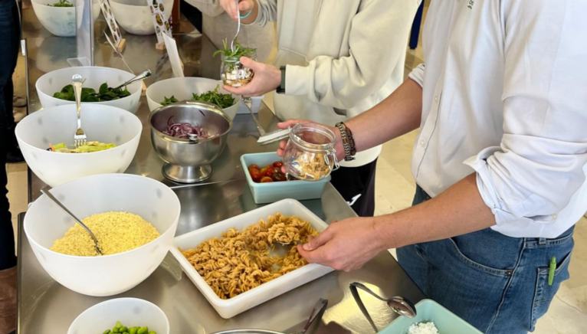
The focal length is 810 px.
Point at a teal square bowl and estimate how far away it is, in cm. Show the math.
Location: (279, 187)
Edge pixels: (243, 169), (320, 197)
Apparent span = √((320 − 243)² + (197 − 169)²) = 82 px
Physical span ≈ 18.4 cm
Depth = focal length × physical span / apparent span = 810 × 18.4 / 82 = 181.8 cm
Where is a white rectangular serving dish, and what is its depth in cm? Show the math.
Location: (264, 288)
Edge pixels: (188, 276), (327, 225)
Apparent span = √((327 − 188)² + (276 − 225)²) = 148 px
Physical span ≈ 28.4 cm
Depth = focal length × physical span / apparent span = 810 × 28.4 / 148 = 155.4 cm
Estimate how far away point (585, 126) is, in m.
1.341
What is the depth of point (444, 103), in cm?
154.6
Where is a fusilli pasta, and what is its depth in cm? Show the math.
Location: (250, 255)
Edge pixels: (199, 273), (316, 230)
Apparent span = √((316 − 199)² + (273 − 230)²) = 125 px
Physical span ≈ 24.7 cm
Depth = focal length × physical span / apparent span = 810 × 24.7 / 125 = 160.1 cm
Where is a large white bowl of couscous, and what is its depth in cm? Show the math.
Location: (102, 203)
Edge pixels: (33, 250), (178, 211)
Apparent span = √((178 − 33)² + (250 − 211)²) = 150 px
Physical span ≈ 29.0 cm
Depth = focal length × physical span / apparent span = 810 × 29.0 / 150 = 156.6 cm
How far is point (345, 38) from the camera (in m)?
2.042
